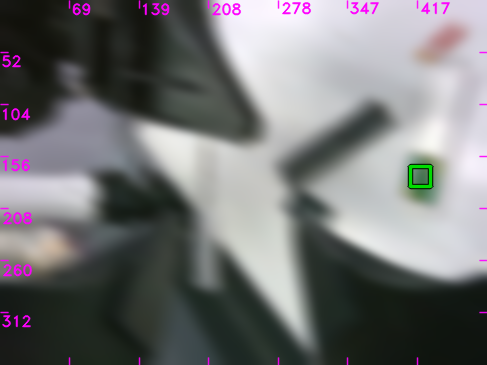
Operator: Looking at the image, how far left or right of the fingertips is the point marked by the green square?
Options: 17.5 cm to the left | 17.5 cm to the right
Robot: 17.5 cm to the right
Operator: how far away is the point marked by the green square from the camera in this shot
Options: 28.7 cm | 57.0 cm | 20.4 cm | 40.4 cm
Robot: 28.7 cm
